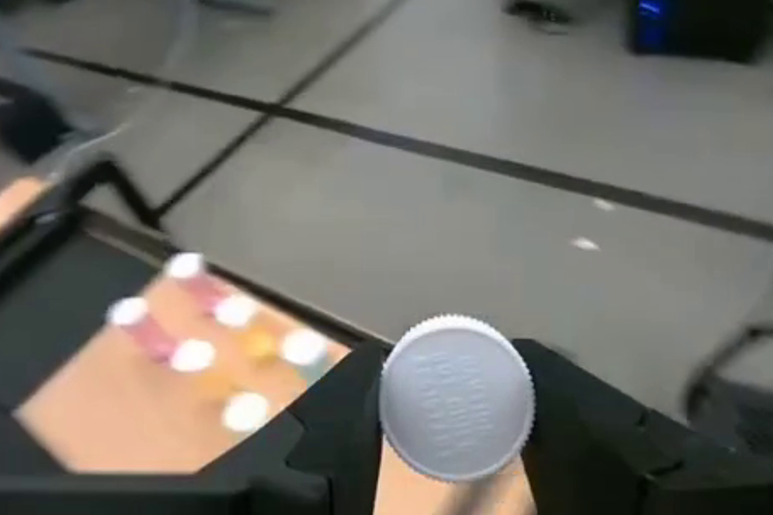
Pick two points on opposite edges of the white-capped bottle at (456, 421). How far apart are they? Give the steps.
Physical span ≈ 2.7 cm
Edges: (456, 315), (456, 481)
Span in pixels = 481 - 315 = 166 px
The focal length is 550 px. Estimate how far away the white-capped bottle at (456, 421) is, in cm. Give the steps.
Depth = focal length * physical span / span in pixels = 550 * 2.7 / 166 = 8.9 cm
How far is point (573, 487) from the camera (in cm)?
7.5
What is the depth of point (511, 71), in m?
2.288
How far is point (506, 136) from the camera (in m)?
2.021
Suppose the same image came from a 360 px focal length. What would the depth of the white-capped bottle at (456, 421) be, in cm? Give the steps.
Depth = focal length * physical span / span in pixels = 360 * 2.7 / 166 = 5.9 cm
